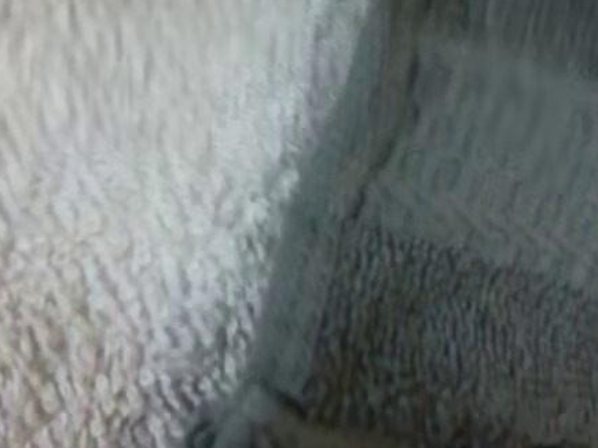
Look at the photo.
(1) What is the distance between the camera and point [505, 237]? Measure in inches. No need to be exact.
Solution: Roughly 5 inches.
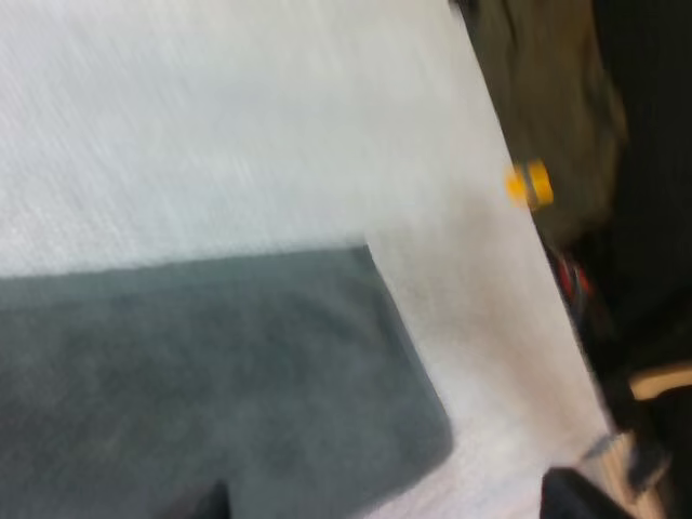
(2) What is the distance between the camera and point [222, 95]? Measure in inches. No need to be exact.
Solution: Roughly 16 inches.
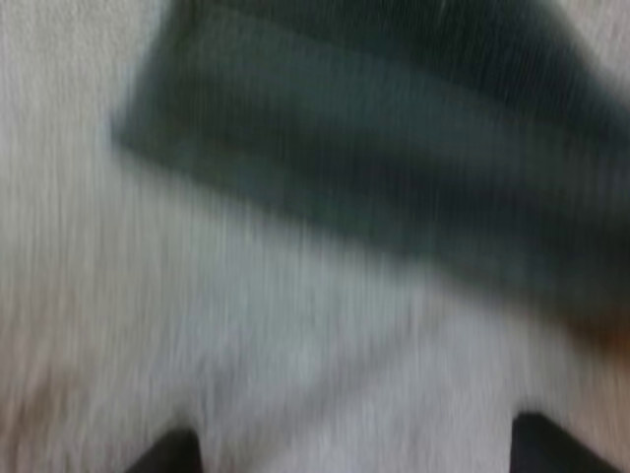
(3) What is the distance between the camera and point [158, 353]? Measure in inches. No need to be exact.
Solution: Roughly 9 inches.
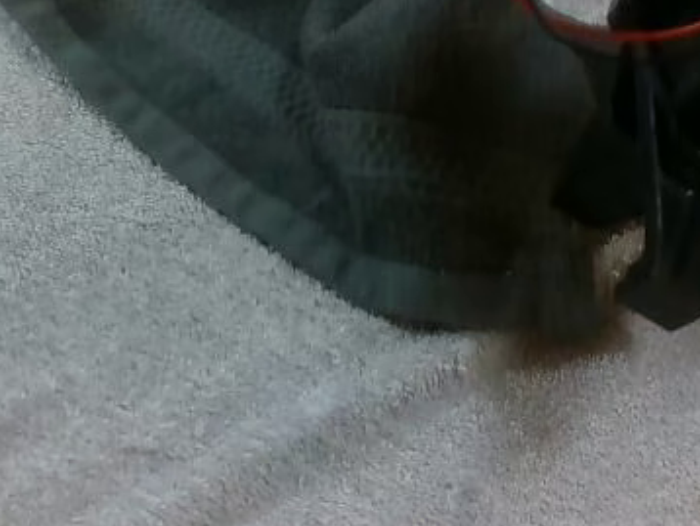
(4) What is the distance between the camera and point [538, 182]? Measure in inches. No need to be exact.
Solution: Roughly 17 inches.
